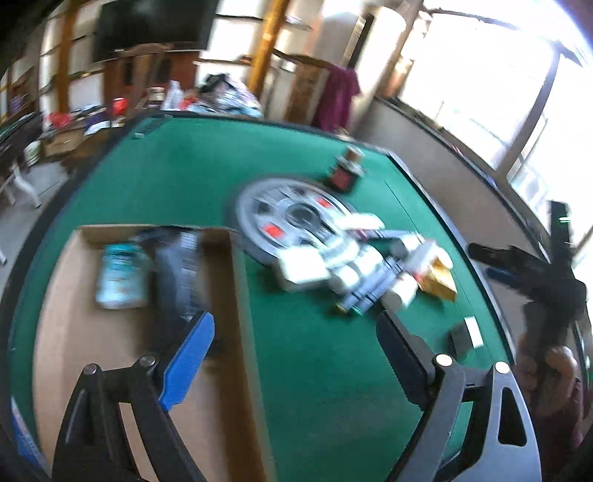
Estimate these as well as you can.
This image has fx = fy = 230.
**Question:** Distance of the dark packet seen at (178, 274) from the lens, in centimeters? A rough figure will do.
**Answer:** ~17cm

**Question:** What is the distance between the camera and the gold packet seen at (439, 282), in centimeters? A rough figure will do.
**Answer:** ~30cm

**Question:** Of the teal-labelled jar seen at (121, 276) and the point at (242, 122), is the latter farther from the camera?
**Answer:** Yes

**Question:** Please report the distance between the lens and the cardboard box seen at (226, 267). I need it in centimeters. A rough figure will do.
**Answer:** ~24cm

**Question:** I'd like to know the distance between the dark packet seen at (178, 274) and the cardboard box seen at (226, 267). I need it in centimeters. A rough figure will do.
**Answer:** ~7cm

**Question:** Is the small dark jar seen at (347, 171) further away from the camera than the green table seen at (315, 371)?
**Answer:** Yes

